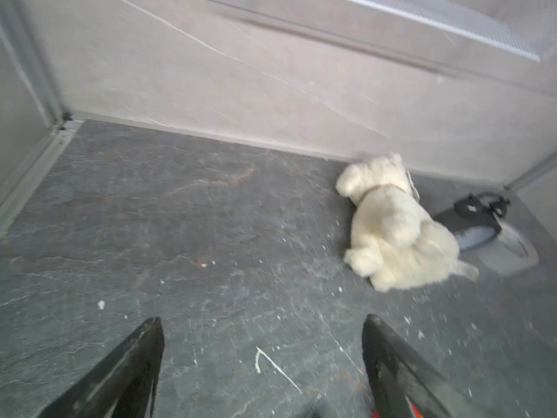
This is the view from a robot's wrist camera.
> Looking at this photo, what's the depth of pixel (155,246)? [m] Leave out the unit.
0.340
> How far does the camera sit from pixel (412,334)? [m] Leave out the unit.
0.379
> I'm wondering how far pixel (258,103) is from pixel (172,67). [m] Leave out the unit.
0.176
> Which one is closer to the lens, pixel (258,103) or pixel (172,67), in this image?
pixel (172,67)
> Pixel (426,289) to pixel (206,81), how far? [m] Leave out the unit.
0.545
